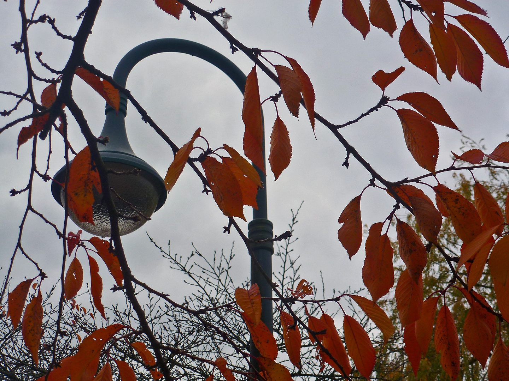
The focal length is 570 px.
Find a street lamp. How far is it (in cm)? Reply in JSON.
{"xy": [150, 181], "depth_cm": 244.6}
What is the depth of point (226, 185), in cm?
133.6
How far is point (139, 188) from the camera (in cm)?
240.7
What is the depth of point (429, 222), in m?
1.207
